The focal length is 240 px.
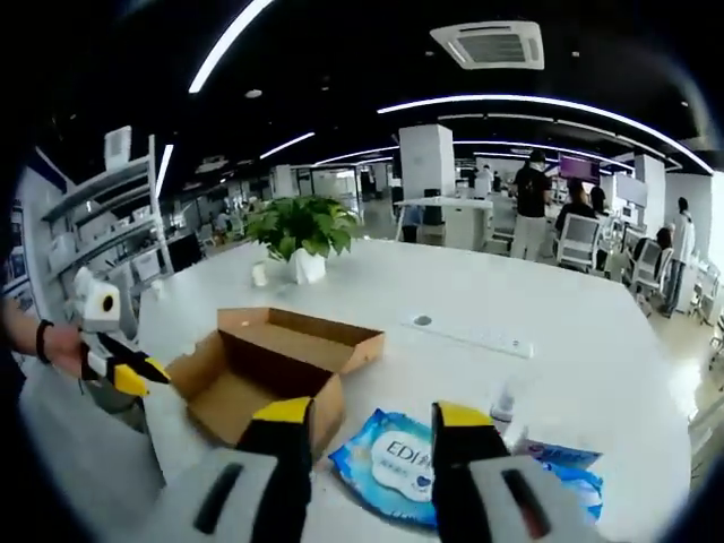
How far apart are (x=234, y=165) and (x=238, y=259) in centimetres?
551.1

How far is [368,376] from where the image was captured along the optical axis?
391mm

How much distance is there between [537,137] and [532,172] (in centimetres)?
401.0

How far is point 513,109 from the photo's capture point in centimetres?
304.8

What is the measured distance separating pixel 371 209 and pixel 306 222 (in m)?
5.233

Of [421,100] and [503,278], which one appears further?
[421,100]

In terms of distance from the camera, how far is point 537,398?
11.17 inches

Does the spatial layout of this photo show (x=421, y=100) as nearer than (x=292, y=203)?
No

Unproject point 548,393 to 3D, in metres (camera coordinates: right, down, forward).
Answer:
(0.287, 0.167, 0.286)

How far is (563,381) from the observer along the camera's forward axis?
29.5 cm

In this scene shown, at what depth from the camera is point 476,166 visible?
201.51 inches

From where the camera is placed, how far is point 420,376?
14.94 inches

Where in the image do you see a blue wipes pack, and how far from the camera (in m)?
(396, 464), 0.212 m

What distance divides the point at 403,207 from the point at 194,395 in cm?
388.7

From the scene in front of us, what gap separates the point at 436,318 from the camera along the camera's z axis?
1.751 feet

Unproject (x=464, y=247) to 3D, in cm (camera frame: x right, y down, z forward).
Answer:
(122.6, -58.9, 299.4)

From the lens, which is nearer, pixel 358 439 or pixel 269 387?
pixel 358 439

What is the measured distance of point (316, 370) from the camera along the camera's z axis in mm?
298
